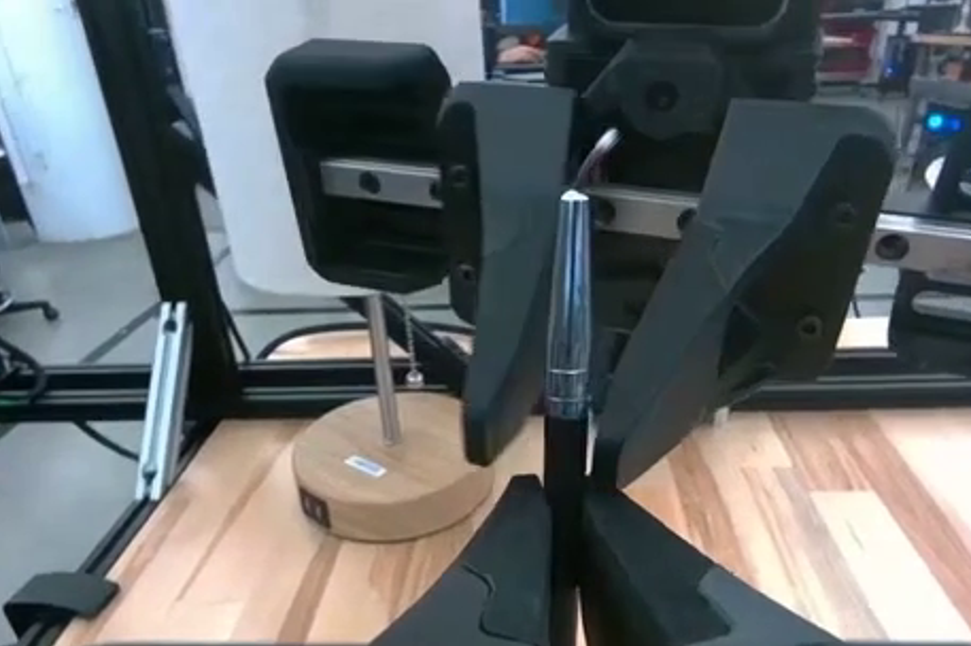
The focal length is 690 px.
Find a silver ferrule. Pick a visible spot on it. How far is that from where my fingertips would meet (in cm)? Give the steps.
Where the fingertips would meet: at (562, 499), depth ≈ 10.9 cm
Silver ferrule: at (570, 290), depth ≈ 9.7 cm
Ahead = object depth - fingertip depth = 9.7 - 10.9 = -1.2 cm
Right of the fingertips ≈ 0.0 cm
Down from the fingertips ≈ -3.1 cm
Distance = √(ahead² + right² + down²) = √((-1.2)² + 0.0² + (-3.1)²) = 3.3 cm
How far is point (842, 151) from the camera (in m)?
0.133
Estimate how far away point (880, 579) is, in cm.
39.3
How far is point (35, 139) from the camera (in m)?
3.618
